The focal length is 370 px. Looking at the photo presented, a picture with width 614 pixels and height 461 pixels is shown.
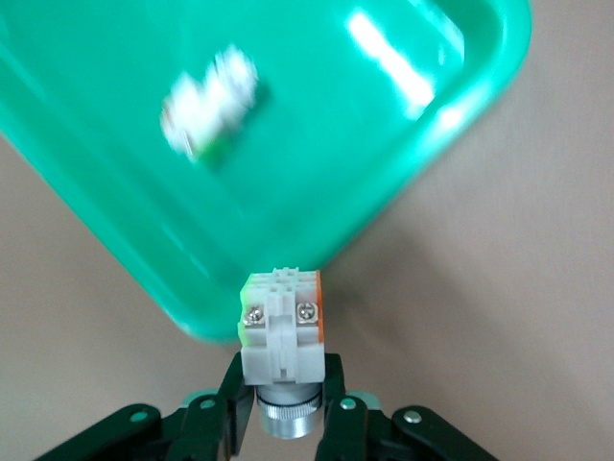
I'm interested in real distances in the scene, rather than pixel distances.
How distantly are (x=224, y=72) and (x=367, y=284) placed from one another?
158 millimetres

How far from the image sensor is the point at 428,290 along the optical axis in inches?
9.06

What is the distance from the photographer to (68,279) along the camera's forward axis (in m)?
0.30

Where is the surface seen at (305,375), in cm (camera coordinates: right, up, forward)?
(-0.2, -4.9, 12.9)

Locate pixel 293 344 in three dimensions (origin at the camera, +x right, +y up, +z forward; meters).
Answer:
(-0.006, -0.037, 0.126)

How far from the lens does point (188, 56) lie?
23.6cm

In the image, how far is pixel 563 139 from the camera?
19.7cm

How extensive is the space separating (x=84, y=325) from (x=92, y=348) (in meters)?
0.02

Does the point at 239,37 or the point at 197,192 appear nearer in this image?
the point at 239,37

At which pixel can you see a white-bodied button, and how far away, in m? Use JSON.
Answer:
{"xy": [280, 331], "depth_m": 0.126}

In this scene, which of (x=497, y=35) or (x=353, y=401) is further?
(x=497, y=35)

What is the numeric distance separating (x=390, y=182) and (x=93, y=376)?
0.967ft

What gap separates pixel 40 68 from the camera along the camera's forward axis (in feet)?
0.87

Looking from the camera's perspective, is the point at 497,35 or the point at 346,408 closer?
the point at 346,408

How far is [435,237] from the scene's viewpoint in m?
0.22

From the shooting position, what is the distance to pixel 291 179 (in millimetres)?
236

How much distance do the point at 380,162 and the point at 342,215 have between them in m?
0.04

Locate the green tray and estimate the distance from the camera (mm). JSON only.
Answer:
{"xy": [402, 172], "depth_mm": 192}

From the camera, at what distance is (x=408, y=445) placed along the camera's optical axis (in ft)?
0.34
